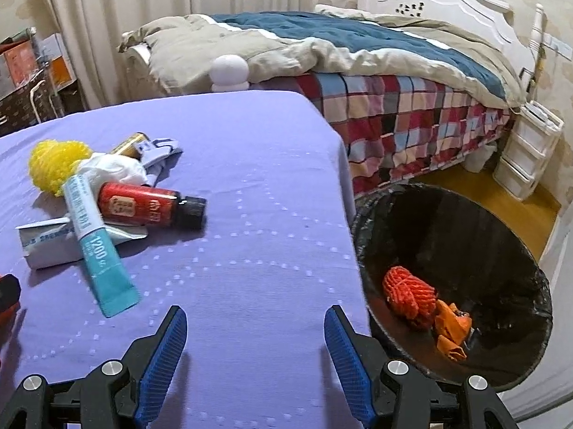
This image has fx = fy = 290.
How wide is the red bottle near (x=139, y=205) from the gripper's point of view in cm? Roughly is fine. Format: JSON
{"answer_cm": 2}

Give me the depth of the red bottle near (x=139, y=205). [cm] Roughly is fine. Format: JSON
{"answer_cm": 16}

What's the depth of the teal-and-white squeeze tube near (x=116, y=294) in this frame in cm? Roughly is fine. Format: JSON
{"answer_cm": 14}

